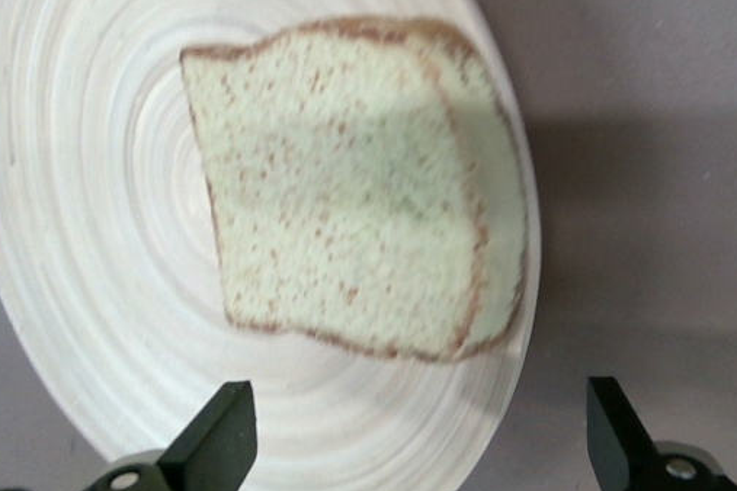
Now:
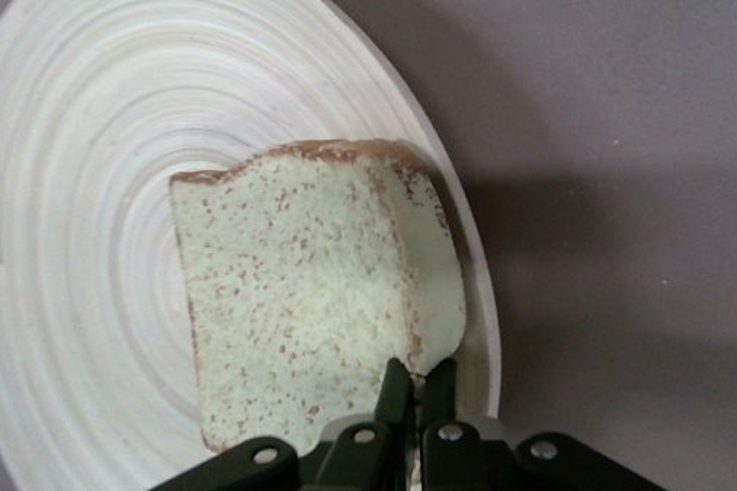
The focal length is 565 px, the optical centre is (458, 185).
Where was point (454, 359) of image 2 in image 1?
moved
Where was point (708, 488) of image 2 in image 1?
out of view
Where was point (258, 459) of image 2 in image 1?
on the gripper
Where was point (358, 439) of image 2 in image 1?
on the gripper
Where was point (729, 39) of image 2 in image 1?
out of view
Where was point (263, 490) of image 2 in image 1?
on the gripper
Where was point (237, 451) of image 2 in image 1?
on the gripper
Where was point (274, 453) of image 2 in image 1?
on the gripper
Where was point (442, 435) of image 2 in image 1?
on the gripper
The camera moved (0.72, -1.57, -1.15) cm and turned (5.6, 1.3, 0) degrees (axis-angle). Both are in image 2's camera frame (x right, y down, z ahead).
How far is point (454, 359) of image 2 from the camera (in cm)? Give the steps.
Match in image 1: it moved, so can't triangulate
Depth by eye ≈ 16.1 cm
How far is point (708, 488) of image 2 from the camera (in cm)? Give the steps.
Match in image 1: out of view, so can't triangulate
Depth by eye ≈ 18.3 cm
